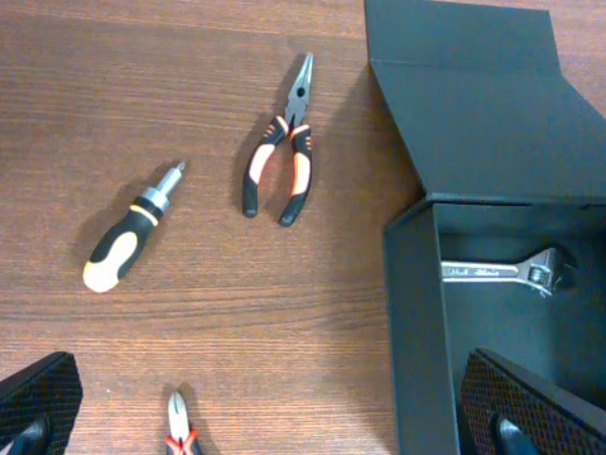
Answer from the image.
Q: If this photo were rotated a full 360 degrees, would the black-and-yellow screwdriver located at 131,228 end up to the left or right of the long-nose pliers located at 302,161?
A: left
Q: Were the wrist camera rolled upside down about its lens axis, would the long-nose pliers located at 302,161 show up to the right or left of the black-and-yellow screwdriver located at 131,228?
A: left
